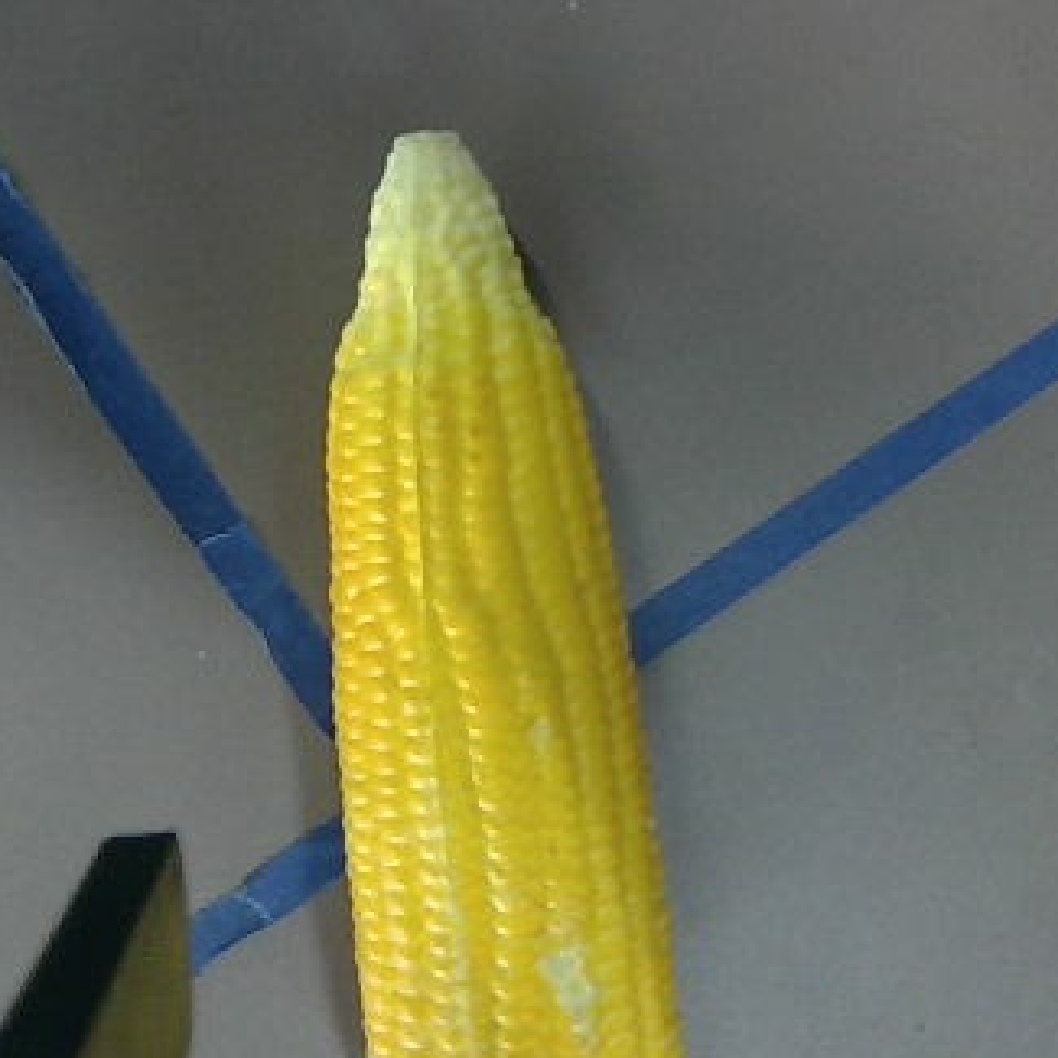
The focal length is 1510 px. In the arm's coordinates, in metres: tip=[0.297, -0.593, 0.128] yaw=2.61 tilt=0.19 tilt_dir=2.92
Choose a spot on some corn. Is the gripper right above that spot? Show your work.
Corn: at (496, 786)
Going straight down, the gripper lands at: (524, 678)
Error right in the picture: about -0.006 m
Error up in the picture: about -0.015 m
Picture right, in the arm's axes = (cos(yaw), sin(yaw)) = (cos(2.61), sin(2.61)) = (-0.862, 0.507)
Picture up, in the arm's axes = (-sin(yaw), cos(yaw)) = (-0.507, -0.862)
Move = error right * picture right + error up * picture up = -0.006 * (-0.862, 0.507) + (-0.015) * (-0.507, -0.862) = (0.013, 0.010) m
Goal = tip + move = (0.297, -0.593) + (0.013, 0.010) = (0.310, -0.583) m
Length of the move = sqrt(0.013^2 + 0.010^2) = 0.016 m
Lined up (within 0.02 m)? 0.016 < 0.02, so yes
